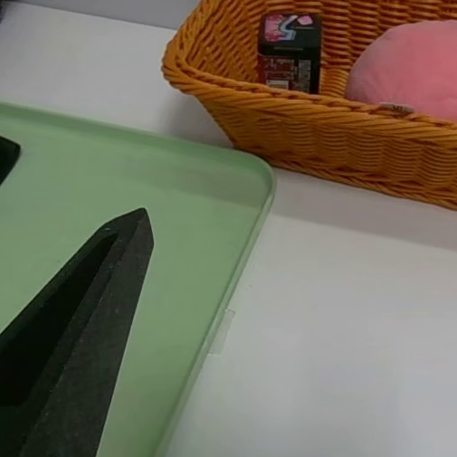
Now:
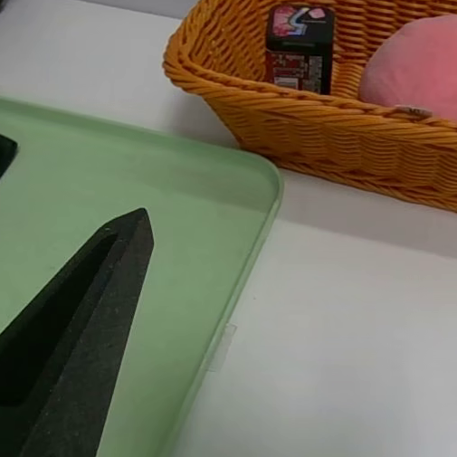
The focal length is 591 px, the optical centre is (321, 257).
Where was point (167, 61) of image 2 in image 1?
[166, 65]
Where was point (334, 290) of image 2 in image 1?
[325, 277]
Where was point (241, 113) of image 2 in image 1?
[235, 113]
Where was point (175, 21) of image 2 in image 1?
[169, 30]
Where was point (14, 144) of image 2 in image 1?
[17, 146]
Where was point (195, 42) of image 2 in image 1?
[191, 48]
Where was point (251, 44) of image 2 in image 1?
[242, 51]
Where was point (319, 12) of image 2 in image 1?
[307, 19]
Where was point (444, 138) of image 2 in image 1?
[426, 133]
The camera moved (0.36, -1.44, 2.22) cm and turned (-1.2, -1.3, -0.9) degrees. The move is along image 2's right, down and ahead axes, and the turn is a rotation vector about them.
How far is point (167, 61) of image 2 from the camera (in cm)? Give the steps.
In image 1: (166, 65)
Lens distortion: small
With the camera's turn undone = (166, 65) rotated by (1.2, 1.3, 0.9) degrees = (182, 50)
Parallax in x = 182 - 167 = 15 px
Pixels from centre = 182 - 321 = -139 px
Depth = (focal length * move right - pixels from centre * move ahead) / parallax = (591 * 0.36 - (-139) * 2.22) / 15 = (212.76 - (-308.58)) / 15 = 521.34 / 15 = 34.8 cm
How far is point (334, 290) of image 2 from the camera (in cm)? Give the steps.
In image 1: (325, 277)
Lens distortion: small
With the camera's turn undone = (325, 277) rotated by (1.2, 1.3, 0.9) degrees = (338, 265)
Parallax in y = 265 - 290 = -25 px
Pixels from centre = 265 - 257 = 8 px
Depth = (focal length * move down - pixels from centre * move ahead) / parallax = (591 * (-1.44) - 8 * 2.22) / (-25) = (-851.04 - 17.76) / (-25) = -868.8 / (-25) = 34.8 cm
